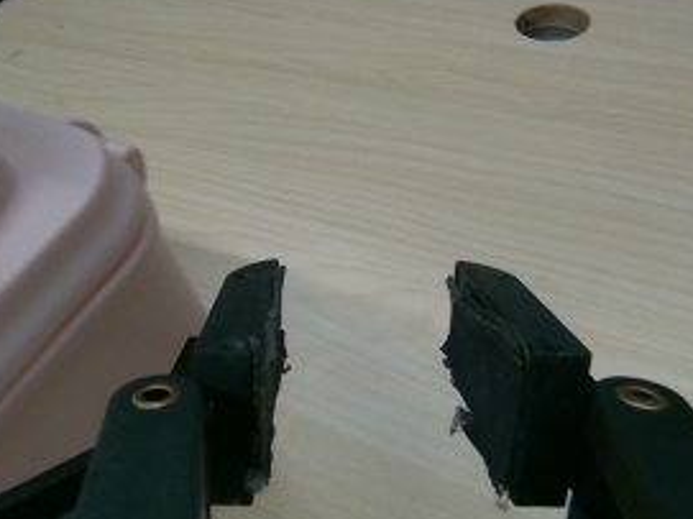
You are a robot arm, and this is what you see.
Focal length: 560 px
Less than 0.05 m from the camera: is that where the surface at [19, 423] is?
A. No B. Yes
A. No
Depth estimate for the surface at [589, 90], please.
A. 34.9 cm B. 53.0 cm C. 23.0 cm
A. 34.9 cm
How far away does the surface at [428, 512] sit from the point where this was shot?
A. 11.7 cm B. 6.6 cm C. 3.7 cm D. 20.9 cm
D. 20.9 cm
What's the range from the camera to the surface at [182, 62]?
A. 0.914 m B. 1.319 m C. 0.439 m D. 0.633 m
C. 0.439 m
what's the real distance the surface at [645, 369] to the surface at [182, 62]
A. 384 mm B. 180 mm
A. 384 mm
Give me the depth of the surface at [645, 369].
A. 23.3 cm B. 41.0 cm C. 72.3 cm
A. 23.3 cm
